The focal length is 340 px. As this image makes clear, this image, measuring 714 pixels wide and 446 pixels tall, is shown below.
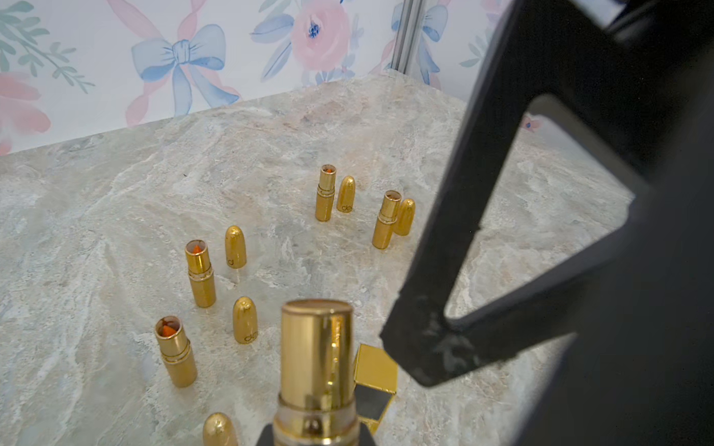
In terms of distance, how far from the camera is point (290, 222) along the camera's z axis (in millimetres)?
379

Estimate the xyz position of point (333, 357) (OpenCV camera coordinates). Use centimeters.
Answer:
(-0.5, 2.7, 7.1)

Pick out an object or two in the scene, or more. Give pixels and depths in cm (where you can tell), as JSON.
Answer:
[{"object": "square gold lipstick", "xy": [374, 381]}, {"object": "round gold lipstick", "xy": [316, 354], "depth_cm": 7.0}]

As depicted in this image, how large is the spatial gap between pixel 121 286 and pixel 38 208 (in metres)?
0.152

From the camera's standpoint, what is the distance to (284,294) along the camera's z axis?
306mm

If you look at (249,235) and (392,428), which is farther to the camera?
(249,235)

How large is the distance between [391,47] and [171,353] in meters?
0.775

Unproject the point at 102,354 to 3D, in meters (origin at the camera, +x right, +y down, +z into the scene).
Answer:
(-0.193, 0.093, 0.233)

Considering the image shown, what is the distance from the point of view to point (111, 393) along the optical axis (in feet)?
0.705

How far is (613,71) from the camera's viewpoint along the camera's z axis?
0.071 metres

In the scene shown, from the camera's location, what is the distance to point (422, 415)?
0.249 meters

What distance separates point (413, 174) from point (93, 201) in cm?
39.7

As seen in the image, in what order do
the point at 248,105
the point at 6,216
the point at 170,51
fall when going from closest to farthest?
the point at 6,216 → the point at 170,51 → the point at 248,105

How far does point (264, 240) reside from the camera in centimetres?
35.1

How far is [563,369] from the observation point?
0.049 m

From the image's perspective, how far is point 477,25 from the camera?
2.337ft

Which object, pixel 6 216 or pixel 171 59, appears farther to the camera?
pixel 171 59
